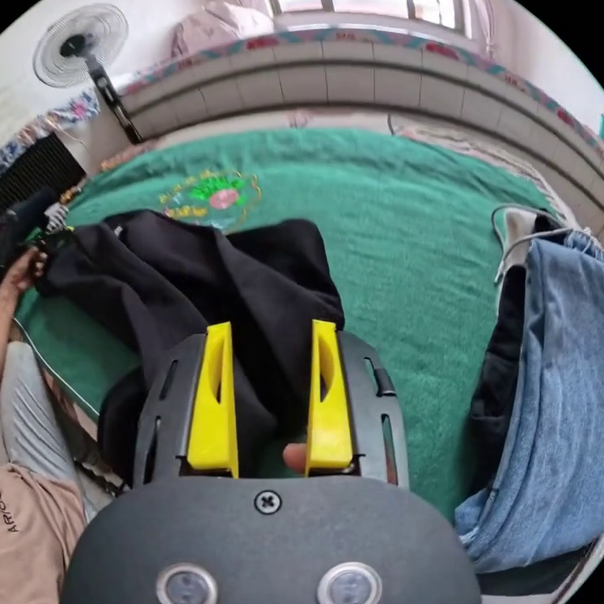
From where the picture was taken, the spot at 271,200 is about 41.6 cm away.
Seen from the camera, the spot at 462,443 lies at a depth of 20.1 cm.
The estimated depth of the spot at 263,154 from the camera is 52.5 cm.
